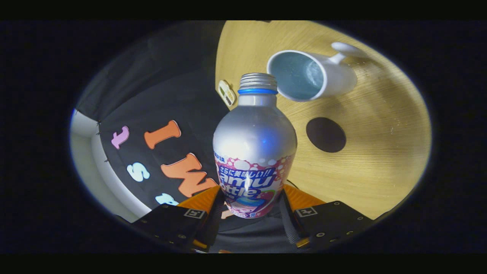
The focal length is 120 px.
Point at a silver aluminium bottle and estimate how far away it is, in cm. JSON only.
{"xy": [254, 136], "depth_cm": 7.7}
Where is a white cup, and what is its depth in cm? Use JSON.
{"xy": [312, 75], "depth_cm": 15.4}
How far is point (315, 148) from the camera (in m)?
0.279
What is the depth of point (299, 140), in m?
0.320
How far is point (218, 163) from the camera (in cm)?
9.4
